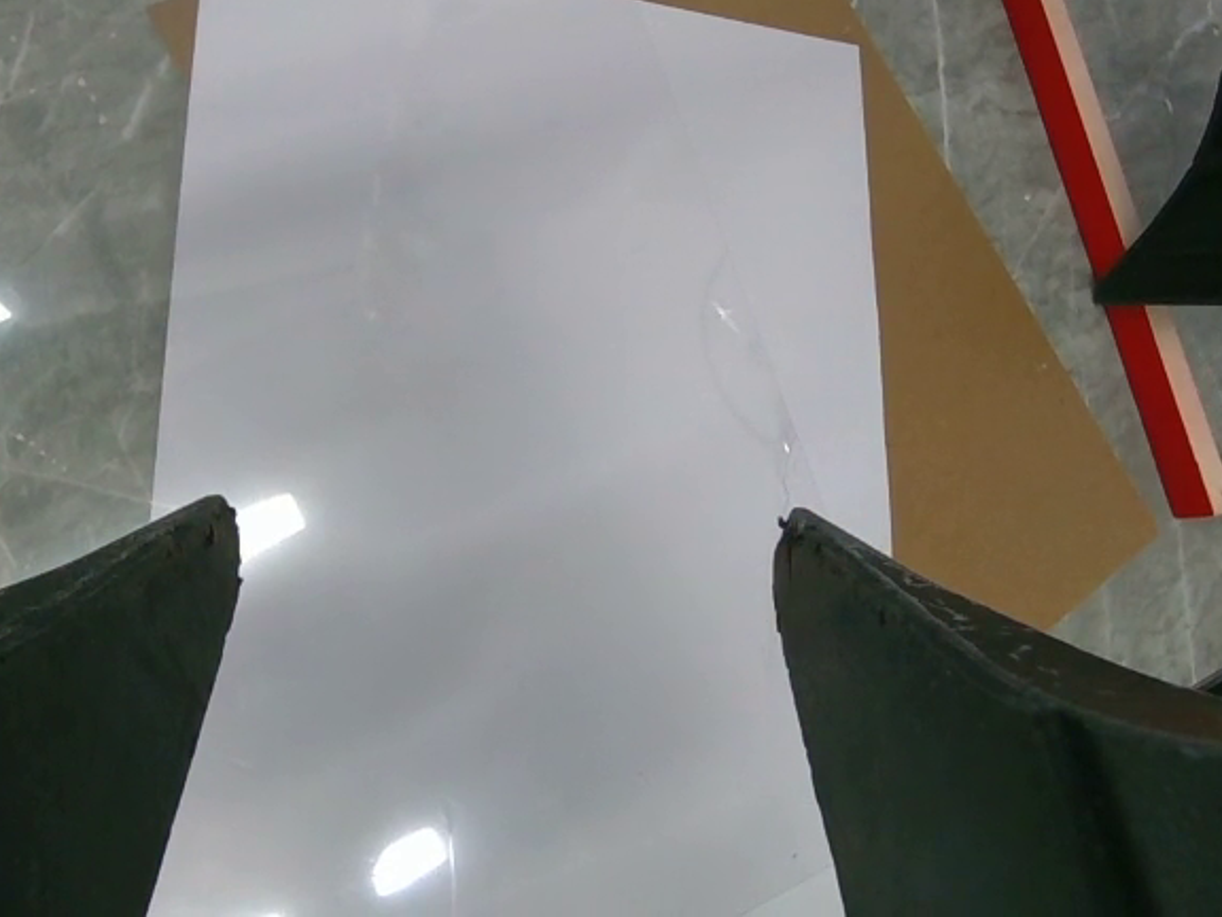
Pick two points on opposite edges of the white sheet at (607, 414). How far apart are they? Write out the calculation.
True size ~ 29.7 cm
Opposite edges: (162, 414), (879, 414)
Size in the image = 879 - 162 = 717 px
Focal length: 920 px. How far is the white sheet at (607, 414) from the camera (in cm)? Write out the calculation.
Depth = focal length * true size / size in the image = 920 * 29.7 / 717 = 38.1 cm
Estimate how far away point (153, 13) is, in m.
0.35
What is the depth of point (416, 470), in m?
0.34
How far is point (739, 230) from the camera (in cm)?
40.6
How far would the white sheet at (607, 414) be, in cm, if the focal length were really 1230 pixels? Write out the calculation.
Depth = focal length * true size / size in the image = 1230 * 29.7 / 717 = 50.9 cm
